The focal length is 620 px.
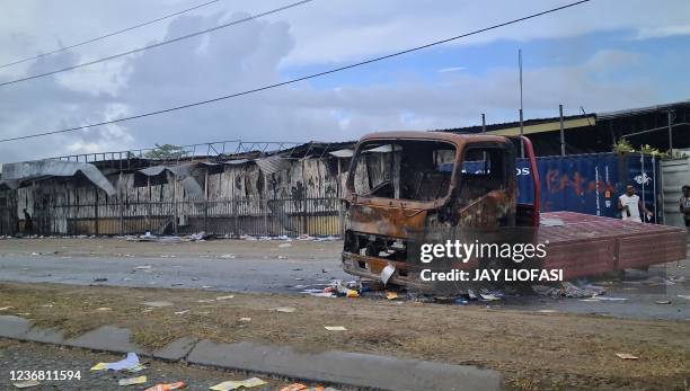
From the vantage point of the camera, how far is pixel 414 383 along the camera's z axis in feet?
14.0

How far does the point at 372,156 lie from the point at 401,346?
5275 mm

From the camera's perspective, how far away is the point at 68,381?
4859 mm

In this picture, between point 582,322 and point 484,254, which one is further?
point 484,254

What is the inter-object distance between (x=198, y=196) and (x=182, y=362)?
20.2 meters

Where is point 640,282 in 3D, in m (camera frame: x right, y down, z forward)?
(4.58, 1.34, 9.52)

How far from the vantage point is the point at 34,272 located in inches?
523

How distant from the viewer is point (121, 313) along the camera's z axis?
6.97 m

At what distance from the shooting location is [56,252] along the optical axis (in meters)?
19.3

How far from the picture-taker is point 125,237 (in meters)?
26.5

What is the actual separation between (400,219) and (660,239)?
4638 millimetres

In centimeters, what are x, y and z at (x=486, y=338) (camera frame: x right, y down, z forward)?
(122, 124, 531)

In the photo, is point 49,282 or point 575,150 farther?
point 575,150

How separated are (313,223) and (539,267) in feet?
46.4

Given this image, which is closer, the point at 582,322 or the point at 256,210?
the point at 582,322

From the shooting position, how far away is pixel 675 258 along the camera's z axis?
32.3ft

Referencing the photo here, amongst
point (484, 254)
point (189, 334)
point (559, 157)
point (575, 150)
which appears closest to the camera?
point (189, 334)

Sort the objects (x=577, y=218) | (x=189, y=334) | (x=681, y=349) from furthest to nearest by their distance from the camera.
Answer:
(x=577, y=218) > (x=189, y=334) > (x=681, y=349)

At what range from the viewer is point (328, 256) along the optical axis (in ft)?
49.0

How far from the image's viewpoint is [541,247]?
7.86 metres

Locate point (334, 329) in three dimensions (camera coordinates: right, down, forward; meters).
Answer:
(-0.10, 1.26, 5.79)

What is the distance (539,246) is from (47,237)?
27813 mm

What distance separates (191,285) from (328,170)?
11.9 metres
